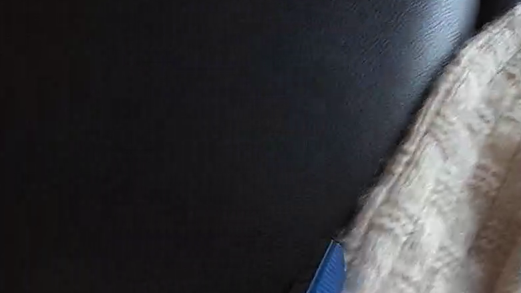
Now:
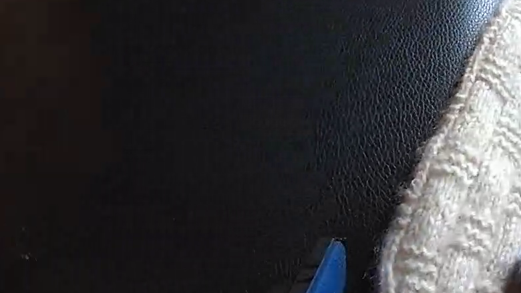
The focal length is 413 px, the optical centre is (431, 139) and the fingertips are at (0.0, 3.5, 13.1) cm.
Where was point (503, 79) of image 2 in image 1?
[450, 136]
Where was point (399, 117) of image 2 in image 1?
[342, 158]
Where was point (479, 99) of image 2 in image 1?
[426, 155]
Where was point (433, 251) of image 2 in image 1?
out of view
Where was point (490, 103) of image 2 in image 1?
[434, 159]
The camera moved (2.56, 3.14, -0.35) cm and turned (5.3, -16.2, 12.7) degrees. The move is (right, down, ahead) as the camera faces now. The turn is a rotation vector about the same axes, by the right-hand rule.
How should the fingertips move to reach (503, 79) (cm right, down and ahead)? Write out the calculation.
Same point in image 1: (450, 136)
Lens distortion: small
Corrected for the turn = (450, 136) rotated by (-5.3, 16.2, -12.7) degrees = (574, 157)
Shift in y = 157 - 79 = 78 px
Pixels from centre = 157 - 139 = 18 px
Depth = (focal length * move down - pixels from centre * move ahead) / shift = (413 * 3.14 - 18 * (-0.35)) / 78 = (1296.82 - (-6.3)) / 78 = 1303.12 / 78 = 16.7 cm
Right of the camera = (x - centre x) * depth / focal length = (503 - 431) * 16.7 / 413 = 2.9 cm
Down from the camera = (y - centre y) * depth / focal length = (79 - 139) * 16.7 / 413 = -2.4 cm
Offset = (right, down, depth) - fingertips = (2.9, -2.4, 16.7) - (0.0, 3.5, 13.1) = (2.9, -5.9, 3.6) cm
Between the fingers? no
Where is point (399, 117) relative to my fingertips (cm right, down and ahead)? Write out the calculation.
Same point in image 1: (342, 158)
Lens distortion: small
Corrected for the turn = (342, 158) rotated by (-5.3, 16.2, -12.7) degrees = (470, 202)
Shift in y = 202 - 117 = 85 px
Pixels from centre = 202 - 139 = 63 px
Depth = (focal length * move down - pixels from centre * move ahead) / shift = (413 * 3.14 - 63 * (-0.35)) / 85 = (1296.82 - (-22.05)) / 85 = 1318.87 / 85 = 15.5 cm
Right of the camera = (x - centre x) * depth / focal length = (399 - 431) * 15.5 / 413 = -1.2 cm
Down from the camera = (y - centre y) * depth / focal length = (117 - 139) * 15.5 / 413 = -0.8 cm
Offset = (right, down, depth) - fingertips = (-1.2, -0.8, 15.5) - (0.0, 3.5, 13.1) = (-1.2, -4.3, 2.4) cm
Between the fingers? no
